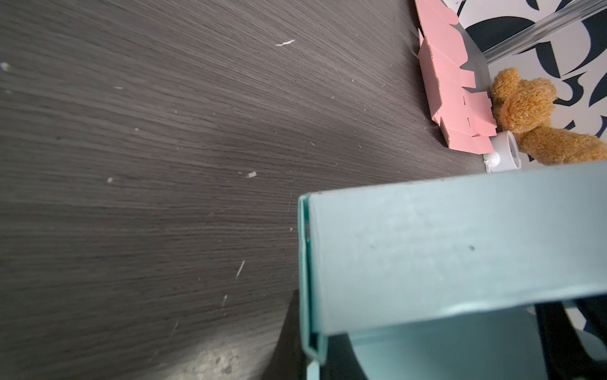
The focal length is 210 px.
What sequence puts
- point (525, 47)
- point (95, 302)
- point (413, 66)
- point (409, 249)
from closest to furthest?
point (409, 249)
point (95, 302)
point (413, 66)
point (525, 47)

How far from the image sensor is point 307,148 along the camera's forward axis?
7.11 inches

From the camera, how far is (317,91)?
199mm

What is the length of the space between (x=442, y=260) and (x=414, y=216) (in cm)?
1.4

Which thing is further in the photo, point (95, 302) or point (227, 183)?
point (227, 183)

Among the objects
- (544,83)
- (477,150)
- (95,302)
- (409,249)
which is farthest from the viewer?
(544,83)

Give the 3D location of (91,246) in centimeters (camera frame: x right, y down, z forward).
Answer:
(-10.1, 2.8, 9.8)

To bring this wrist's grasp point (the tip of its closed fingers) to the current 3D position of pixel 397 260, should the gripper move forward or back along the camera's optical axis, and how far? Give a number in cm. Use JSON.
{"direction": "back", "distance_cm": 3.3}

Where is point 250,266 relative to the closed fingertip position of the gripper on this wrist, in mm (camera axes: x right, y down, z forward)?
(-38, 1, 44)

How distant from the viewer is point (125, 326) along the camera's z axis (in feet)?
0.327

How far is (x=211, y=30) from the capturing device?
0.148 m

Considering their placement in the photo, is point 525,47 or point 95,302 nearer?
point 95,302

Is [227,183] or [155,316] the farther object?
[227,183]

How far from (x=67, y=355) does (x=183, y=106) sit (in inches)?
4.74

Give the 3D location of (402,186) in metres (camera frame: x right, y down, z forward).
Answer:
(0.032, 0.002, 0.074)

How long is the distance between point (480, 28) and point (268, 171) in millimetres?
782

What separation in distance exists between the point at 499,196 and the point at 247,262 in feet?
0.429

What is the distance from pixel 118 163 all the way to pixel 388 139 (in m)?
0.244

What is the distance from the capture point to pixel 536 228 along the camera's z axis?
6.6cm

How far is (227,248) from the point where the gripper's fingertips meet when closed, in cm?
6.4

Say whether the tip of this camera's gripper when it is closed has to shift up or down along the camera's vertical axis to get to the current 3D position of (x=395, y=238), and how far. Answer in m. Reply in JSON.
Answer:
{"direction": "up", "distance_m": 0.034}

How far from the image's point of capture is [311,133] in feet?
0.611

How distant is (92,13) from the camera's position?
11.2 centimetres

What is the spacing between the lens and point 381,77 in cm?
26.9

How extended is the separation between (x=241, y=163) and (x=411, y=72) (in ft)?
0.983

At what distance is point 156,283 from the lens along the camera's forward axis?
109mm

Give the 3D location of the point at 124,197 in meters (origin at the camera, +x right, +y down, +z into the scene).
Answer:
(-0.095, 0.008, 0.107)
